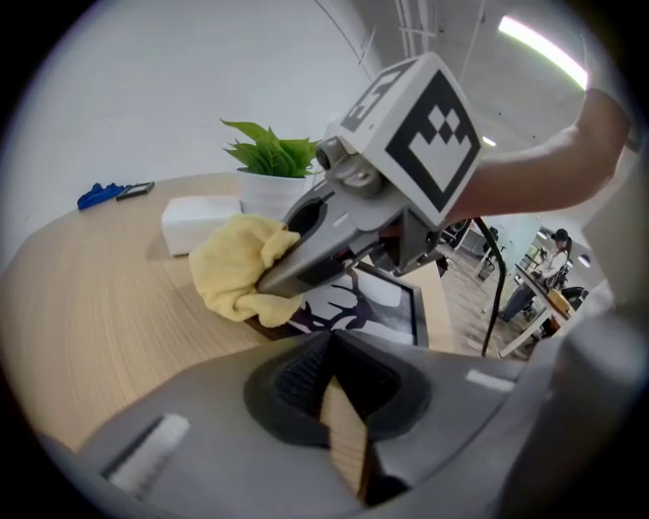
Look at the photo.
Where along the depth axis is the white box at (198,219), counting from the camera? 141 mm.
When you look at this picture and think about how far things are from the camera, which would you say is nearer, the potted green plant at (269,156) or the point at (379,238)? The point at (379,238) is closer.
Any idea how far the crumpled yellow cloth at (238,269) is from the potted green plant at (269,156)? Best guess: 160 mm.
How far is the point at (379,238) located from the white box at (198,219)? approx 191 mm
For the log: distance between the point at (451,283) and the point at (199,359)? Around 2702 mm.
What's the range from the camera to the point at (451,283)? Approximately 1890 mm.
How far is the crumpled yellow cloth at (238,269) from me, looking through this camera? About 120 mm from the camera.
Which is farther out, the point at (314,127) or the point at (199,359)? It's the point at (314,127).
